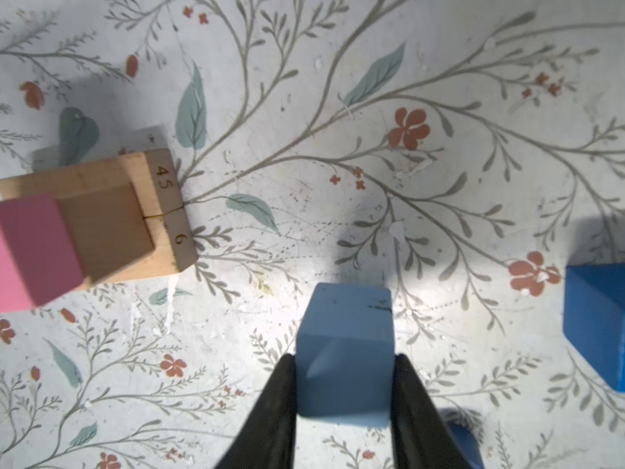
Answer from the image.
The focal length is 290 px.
the light-blue cube near (344, 357) grip opening: 2.9cm
viewer distance to the pink bar: 7.6cm
the light-blue cube near (344, 357) camera depth: 8.4cm
